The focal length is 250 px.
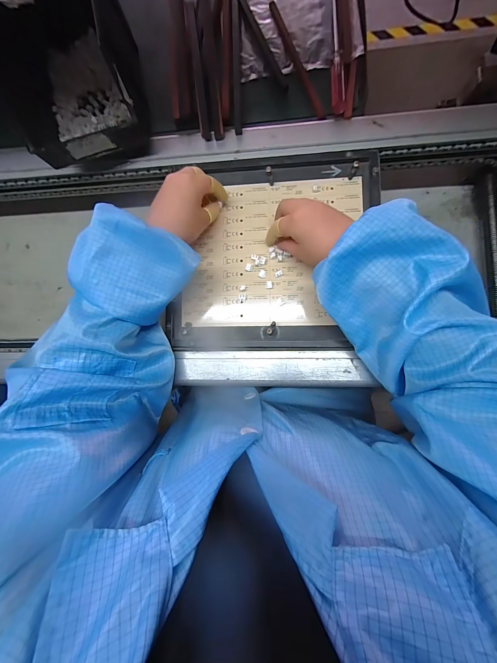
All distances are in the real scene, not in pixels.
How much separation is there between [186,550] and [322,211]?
12.74 inches

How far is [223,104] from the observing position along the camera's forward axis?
36.3 cm

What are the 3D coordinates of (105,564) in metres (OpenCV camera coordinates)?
(-0.094, 0.152, 0.166)

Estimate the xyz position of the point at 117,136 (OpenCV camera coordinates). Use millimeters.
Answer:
(-174, -259, 337)

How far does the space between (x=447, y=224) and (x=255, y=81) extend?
0.388 metres

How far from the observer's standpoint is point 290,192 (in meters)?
0.367

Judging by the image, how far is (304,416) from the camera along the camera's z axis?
1.102 ft

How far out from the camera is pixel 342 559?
6.31 inches

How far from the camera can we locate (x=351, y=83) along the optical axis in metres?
0.357

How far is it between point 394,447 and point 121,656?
26.4cm

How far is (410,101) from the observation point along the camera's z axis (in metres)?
0.499

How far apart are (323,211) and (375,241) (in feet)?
0.242

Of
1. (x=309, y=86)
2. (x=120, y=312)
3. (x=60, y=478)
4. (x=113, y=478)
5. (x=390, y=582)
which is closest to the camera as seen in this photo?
(x=390, y=582)

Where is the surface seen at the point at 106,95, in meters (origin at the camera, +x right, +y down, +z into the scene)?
(-0.219, -0.363, 0.392)

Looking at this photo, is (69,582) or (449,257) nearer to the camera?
(69,582)

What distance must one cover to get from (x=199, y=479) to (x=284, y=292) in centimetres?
25.2

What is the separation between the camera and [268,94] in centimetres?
37.2

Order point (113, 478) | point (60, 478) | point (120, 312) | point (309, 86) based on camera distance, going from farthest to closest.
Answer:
1. point (309, 86)
2. point (120, 312)
3. point (113, 478)
4. point (60, 478)

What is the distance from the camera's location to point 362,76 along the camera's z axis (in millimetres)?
354

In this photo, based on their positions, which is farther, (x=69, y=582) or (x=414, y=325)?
(x=414, y=325)

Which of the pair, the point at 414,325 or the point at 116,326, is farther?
the point at 116,326

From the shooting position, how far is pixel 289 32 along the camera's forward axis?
0.374 m

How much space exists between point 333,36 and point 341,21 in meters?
0.020
